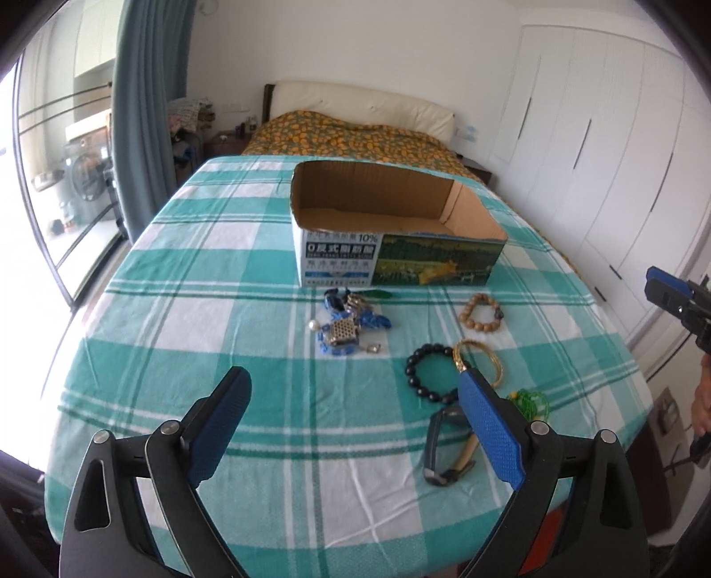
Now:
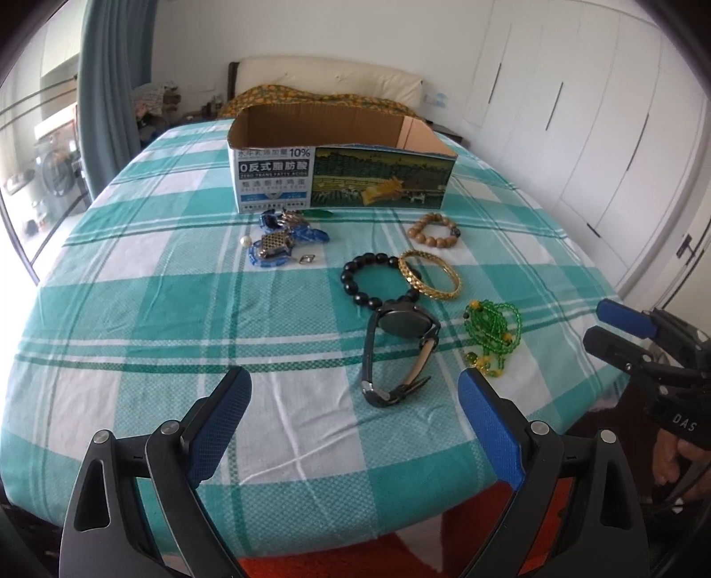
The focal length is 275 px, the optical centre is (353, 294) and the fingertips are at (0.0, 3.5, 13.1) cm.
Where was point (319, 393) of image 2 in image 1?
[389, 476]
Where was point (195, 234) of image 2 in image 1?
[260, 308]
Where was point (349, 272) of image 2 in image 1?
[412, 365]
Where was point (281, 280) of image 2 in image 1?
[352, 371]
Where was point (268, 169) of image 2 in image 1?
[335, 250]
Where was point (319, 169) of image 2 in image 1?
[383, 253]
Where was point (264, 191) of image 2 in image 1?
[328, 270]
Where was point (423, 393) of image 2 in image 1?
[468, 474]
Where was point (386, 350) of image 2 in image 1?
[441, 437]
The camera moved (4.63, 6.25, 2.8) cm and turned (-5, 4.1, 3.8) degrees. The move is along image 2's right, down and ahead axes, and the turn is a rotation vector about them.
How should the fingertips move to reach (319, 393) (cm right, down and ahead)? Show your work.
Same point in image 1: (389, 476)
Lens distortion: too large to triangulate
Depth by eye ≈ 16.9 cm
Right of the camera ≈ -2.2 cm
Down from the camera ≈ 6.4 cm
Offset = (right, down, depth) - fingertips = (-2.2, 6.4, 16.9) - (0.0, 3.5, 13.1) = (-2.2, 2.9, 3.8) cm
If I closed now, would that point be between the fingertips? no
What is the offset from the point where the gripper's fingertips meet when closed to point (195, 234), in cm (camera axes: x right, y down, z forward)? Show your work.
Same point in image 1: (260, 308)
Lens distortion: too large to triangulate
Depth by eye ≈ 25.7 cm
Right of the camera ≈ -17.0 cm
Down from the camera ≈ -6.5 cm
Offset = (right, down, depth) - fingertips = (-17.0, -6.5, 25.7) - (0.0, 3.5, 13.1) = (-17.0, -10.0, 12.6) cm
If I closed now, would that point be between the fingertips? no
